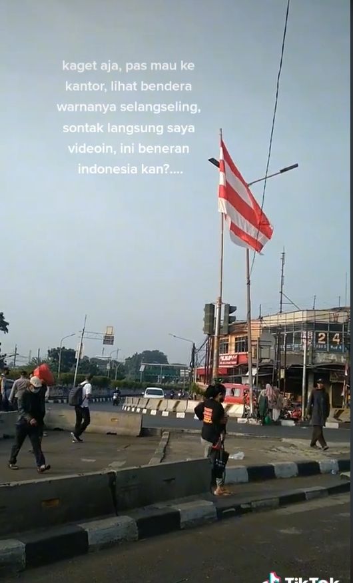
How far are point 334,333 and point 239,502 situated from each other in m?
35.0

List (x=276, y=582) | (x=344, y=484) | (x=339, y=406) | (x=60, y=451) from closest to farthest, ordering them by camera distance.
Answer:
1. (x=276, y=582)
2. (x=344, y=484)
3. (x=60, y=451)
4. (x=339, y=406)

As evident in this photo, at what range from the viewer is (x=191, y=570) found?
5.14 m

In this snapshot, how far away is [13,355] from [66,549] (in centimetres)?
6306

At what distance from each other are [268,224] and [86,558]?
13.3 meters

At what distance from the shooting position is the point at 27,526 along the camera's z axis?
19.0ft

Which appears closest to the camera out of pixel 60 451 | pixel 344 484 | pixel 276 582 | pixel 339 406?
pixel 276 582

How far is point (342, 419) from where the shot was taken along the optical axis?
28.7 m

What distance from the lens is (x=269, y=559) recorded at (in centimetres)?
548

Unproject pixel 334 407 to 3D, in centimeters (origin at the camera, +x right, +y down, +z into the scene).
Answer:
(1011, 741, 3753)

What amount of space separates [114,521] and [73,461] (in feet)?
15.9

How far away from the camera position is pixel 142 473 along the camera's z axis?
7141mm

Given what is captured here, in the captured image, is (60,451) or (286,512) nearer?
(286,512)

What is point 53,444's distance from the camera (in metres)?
13.6

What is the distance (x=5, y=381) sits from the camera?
22.4 metres

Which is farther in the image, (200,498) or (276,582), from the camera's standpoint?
(200,498)

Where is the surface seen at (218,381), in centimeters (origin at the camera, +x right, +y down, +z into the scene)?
(87, 183, 1198)

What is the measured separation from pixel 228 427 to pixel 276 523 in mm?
13842

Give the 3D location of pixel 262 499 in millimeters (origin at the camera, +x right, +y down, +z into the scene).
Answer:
(1177, 2854, 8047)

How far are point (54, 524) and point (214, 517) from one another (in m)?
2.15

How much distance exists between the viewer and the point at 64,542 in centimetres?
569

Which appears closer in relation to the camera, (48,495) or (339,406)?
(48,495)

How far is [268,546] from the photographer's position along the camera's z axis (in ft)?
19.5
